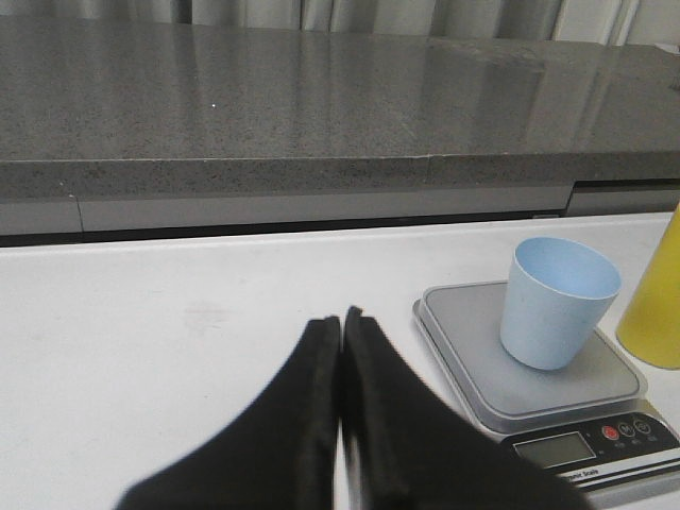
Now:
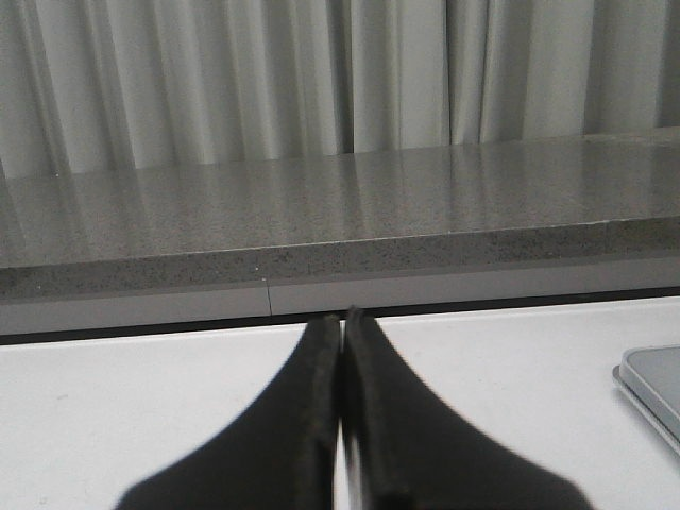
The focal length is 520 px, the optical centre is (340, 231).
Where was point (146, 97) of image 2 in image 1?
out of view
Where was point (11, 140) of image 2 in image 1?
out of view
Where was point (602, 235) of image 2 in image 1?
[425, 168]
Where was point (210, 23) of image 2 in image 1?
out of view
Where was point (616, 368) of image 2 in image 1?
[417, 302]
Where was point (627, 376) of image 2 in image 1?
[423, 313]
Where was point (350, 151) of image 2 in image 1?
[187, 20]
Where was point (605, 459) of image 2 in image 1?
hidden
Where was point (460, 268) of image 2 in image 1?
[292, 191]
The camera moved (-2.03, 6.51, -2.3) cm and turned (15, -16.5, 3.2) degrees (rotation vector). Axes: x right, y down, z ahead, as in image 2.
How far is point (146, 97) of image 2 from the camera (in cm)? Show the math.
In image 1: out of view, so can't triangulate
Depth by eye ≈ 112.8 cm
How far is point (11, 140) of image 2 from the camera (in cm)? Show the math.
In image 1: out of view, so can't triangulate
Depth by eye ≈ 113.5 cm
